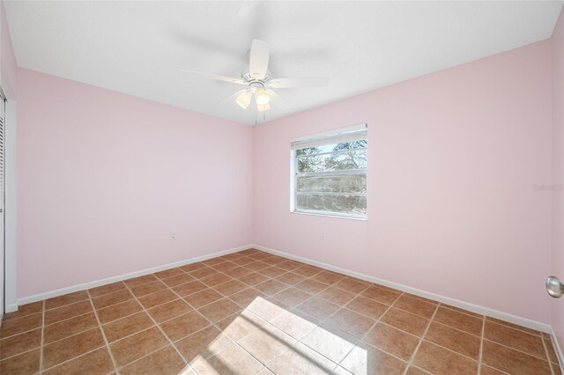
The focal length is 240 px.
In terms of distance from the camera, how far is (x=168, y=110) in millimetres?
3523

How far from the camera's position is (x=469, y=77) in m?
2.32

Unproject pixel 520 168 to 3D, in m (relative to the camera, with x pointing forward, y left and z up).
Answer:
(2.07, -2.08, 0.17)

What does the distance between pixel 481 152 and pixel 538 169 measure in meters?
0.41

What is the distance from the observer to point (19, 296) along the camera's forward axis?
94.7 inches

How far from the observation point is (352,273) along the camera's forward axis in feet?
10.5

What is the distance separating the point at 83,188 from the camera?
2.80 metres

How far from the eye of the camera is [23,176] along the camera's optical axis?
2.43 meters

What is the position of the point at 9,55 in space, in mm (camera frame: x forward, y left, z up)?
(2010, 2309, 1115)

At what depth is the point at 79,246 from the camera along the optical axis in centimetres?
278

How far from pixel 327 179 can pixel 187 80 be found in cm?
234

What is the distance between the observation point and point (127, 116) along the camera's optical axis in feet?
10.3

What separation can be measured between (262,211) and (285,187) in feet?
2.46

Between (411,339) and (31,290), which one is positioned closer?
(411,339)

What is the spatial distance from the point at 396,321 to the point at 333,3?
2.61 meters

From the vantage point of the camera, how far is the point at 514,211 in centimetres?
211

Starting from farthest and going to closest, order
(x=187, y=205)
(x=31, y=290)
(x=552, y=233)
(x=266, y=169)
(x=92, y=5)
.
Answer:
(x=266, y=169) → (x=187, y=205) → (x=31, y=290) → (x=552, y=233) → (x=92, y=5)

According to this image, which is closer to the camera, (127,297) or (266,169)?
(127,297)

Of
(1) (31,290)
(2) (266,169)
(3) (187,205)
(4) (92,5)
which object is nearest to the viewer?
(4) (92,5)

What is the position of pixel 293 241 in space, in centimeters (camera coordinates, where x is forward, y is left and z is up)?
(399, -19, -91)

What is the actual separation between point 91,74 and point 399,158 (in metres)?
3.57

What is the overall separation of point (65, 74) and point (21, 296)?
7.73 feet

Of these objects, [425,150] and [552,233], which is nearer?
[552,233]
